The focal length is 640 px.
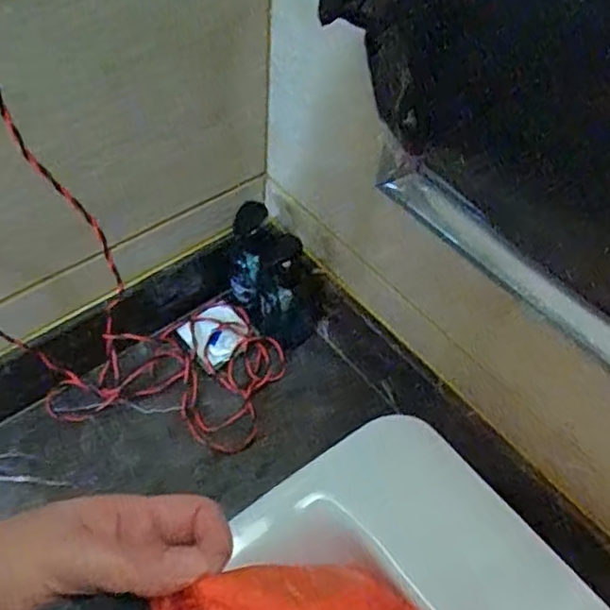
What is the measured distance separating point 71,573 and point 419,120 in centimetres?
42.9

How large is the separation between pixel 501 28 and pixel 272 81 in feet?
0.97

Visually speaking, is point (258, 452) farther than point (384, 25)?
Yes

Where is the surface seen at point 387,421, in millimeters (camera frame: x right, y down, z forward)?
(89, 125, 692)

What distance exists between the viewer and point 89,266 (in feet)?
2.32

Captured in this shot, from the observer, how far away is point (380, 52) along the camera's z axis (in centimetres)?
51.1

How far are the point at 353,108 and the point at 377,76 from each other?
25.3 cm

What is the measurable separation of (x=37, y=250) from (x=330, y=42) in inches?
14.80

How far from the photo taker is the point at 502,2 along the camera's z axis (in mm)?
475

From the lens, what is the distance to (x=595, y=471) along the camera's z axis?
0.66m

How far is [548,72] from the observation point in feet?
1.69

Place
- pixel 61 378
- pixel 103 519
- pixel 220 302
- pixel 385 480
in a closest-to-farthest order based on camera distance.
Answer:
1. pixel 103 519
2. pixel 385 480
3. pixel 61 378
4. pixel 220 302

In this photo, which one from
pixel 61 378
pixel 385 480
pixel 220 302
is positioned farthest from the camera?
pixel 220 302

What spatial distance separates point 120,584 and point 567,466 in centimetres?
54.5

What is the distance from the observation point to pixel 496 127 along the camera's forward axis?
1.797 ft

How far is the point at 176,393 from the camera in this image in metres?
0.80

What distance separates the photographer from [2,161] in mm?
528

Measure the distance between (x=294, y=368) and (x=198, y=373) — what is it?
12.2 centimetres

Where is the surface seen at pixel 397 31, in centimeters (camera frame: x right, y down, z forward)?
(7.1, -21.0, 49.5)

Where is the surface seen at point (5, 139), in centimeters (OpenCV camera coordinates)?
(-23.9, -13.2, 51.4)

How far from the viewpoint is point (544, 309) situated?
0.64 metres

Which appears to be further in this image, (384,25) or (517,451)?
(517,451)

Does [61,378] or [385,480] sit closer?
[385,480]
